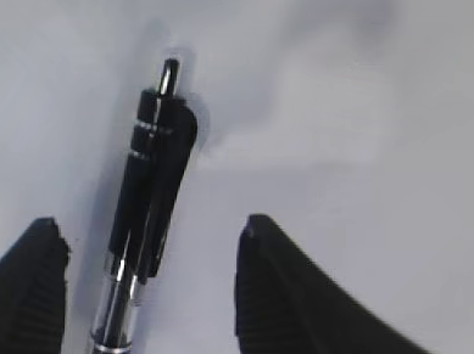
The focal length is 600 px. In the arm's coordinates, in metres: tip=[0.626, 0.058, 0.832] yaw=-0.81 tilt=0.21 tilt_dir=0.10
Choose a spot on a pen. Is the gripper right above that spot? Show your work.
Pen: at (141, 242)
Going straight down, the gripper lands at: (129, 174)
Error right in the image ≈ 0.003 m
Error up in the image ≈ -0.018 m
Image right, in the arm's axes = (cos(yaw), sin(yaw)) = (cos(-0.81), sin(-0.81)) = (0.689, -0.724)
Image up, in the arm's axes = (-sin(yaw), cos(yaw)) = (0.724, 0.689)
Move = error right × image right + error up × image up = 0.003 × (0.689, -0.724) + (-0.018) × (0.724, 0.689) = (-0.011, -0.015) m
Target = tip + move = (0.626, 0.058) + (-0.011, -0.015) = (0.615, 0.043) m
Distance to move = √((-0.011)² + (-0.015)²) = 0.019 m
Lined up (within 0.02 m)? 0.019 < 0.02, so yes
